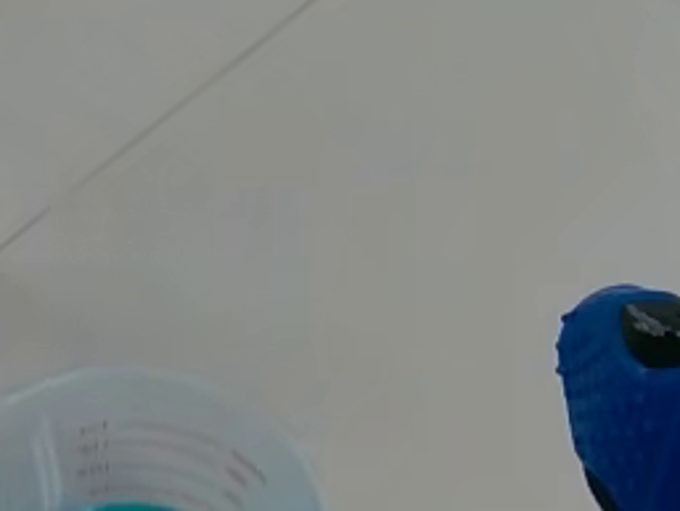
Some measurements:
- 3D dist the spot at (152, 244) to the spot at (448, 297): 112mm
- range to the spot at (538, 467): 354mm
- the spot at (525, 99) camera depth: 466mm
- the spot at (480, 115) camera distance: 455mm
